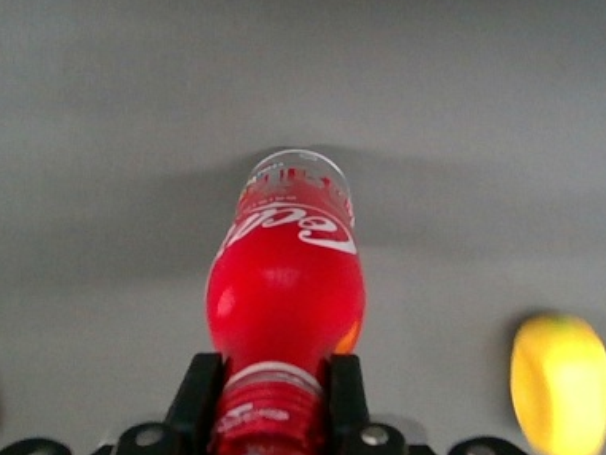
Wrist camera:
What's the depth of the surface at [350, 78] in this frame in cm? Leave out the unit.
29.3

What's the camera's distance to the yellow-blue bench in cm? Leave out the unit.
Not found

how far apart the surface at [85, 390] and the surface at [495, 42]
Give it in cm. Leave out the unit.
29.4

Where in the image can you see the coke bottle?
[285, 276]

